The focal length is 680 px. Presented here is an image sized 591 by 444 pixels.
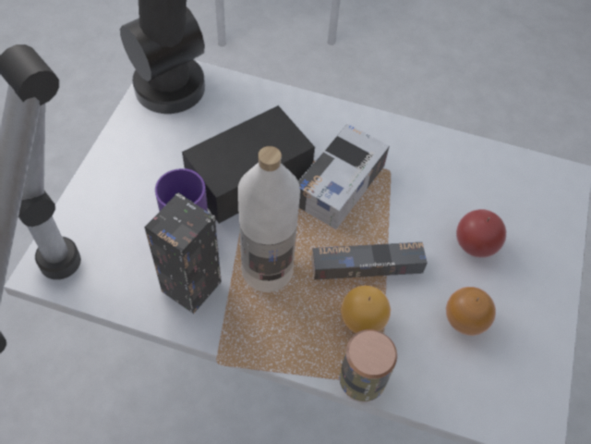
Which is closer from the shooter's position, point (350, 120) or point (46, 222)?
point (46, 222)

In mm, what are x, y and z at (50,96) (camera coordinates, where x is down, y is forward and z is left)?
(-156, 844, 306)

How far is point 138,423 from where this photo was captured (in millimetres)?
1624

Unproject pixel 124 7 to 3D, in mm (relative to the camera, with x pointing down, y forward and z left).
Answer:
(-762, 2414, 611)

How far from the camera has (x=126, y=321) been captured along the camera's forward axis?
1.094 metres

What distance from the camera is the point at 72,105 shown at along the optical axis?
7.071 feet

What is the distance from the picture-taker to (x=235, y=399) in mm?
1666

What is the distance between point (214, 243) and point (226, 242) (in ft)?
0.519

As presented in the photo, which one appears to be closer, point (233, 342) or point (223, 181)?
point (233, 342)

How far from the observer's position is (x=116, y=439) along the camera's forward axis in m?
1.601

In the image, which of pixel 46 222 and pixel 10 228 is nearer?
pixel 10 228

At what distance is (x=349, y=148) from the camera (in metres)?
1.227

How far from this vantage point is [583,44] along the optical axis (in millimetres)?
2416

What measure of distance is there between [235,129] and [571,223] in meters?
0.634

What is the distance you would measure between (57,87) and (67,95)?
1.426 m

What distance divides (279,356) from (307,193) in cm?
28.4

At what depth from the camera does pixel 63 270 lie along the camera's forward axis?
110.6cm
